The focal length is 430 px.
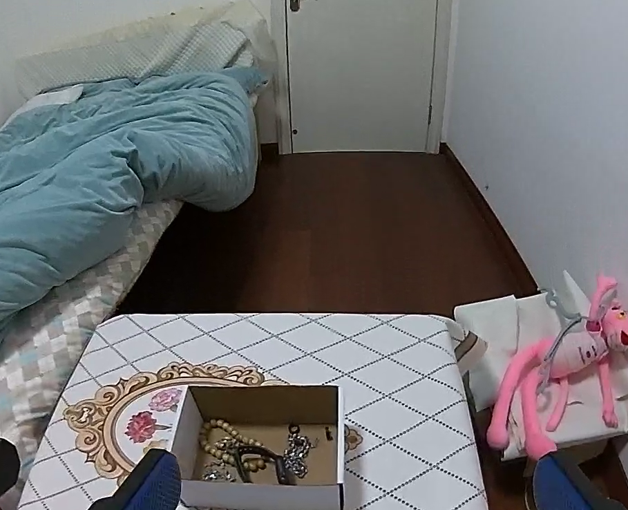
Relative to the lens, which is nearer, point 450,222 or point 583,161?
point 583,161

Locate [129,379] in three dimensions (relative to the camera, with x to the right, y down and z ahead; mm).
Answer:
(-272, 169, 559)

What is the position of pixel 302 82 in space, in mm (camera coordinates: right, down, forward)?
(-82, -971, 2257)

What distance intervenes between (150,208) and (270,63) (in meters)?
1.45

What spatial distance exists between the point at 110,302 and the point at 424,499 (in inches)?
25.45

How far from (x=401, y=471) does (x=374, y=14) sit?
87.41 inches

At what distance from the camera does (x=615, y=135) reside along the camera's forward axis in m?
0.77

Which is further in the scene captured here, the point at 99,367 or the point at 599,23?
the point at 599,23

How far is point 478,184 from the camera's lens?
186.4 cm

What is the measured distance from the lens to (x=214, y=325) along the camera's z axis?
645 mm

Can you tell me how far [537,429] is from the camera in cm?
65.6

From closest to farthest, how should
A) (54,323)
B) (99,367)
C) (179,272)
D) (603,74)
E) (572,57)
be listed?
(99,367) < (54,323) < (603,74) < (572,57) < (179,272)

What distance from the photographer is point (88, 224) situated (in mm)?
704

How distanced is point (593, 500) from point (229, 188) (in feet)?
4.32

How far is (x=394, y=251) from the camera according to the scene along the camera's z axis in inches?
62.41

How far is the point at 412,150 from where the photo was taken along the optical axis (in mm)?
2468

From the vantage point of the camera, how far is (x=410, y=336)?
603mm

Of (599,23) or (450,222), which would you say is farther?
(450,222)

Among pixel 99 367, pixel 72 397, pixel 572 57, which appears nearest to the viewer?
pixel 72 397

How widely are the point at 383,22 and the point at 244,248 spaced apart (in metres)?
1.43

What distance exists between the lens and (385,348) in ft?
1.92

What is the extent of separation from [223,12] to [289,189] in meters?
1.03

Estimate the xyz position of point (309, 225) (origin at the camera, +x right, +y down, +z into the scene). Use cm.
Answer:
(-1.8, -12.2, 176.7)
